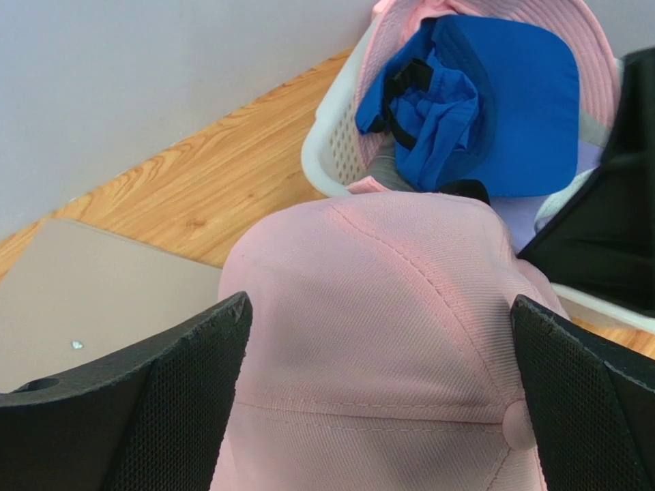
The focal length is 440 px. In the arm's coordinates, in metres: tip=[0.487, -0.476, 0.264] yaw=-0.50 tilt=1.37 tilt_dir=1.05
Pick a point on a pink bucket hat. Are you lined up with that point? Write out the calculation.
Pink bucket hat: pixel (380, 408)
Going straight down, the gripper lands at: (345, 409)
Gap right in the picture ≈ 0.001 m
Gap up in the picture ≈ -0.033 m
Picture right, in the arm's axes = (cos(yaw), sin(yaw)) = (cos(-0.50), sin(-0.50)) = (0.878, -0.479)
Picture up, in the arm's axes = (-sin(yaw), cos(yaw)) = (0.479, 0.878)
Move = gap right × picture right + gap up × picture up = 0.001 × (0.878, -0.479) + (-0.033) × (0.479, 0.878) = (-0.015, -0.029) m
Target = tip + move = (0.487, -0.476) + (-0.015, -0.029) = (0.472, -0.505) m
Distance to move = √((-0.015)² + (-0.029)²) = 0.033 m
Lined up (within 0.02 m)? 0.033 ≥ 0.02, so no
